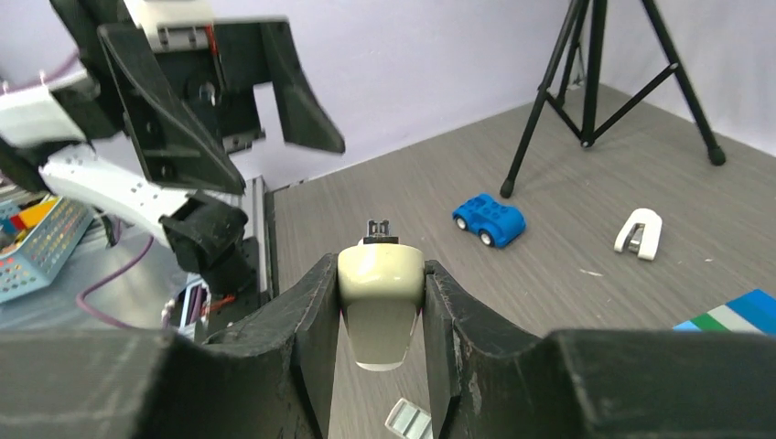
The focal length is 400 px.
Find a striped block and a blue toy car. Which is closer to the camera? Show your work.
Striped block: at (745, 315), depth ≈ 35.0 cm
Blue toy car: at (494, 219), depth ≈ 51.2 cm
Depths: 35.0 < 51.2
Closer to the camera: striped block
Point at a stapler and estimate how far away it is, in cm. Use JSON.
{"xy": [640, 232], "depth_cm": 46.6}
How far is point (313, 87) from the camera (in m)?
0.745
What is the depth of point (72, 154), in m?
0.508
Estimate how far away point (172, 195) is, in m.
0.490
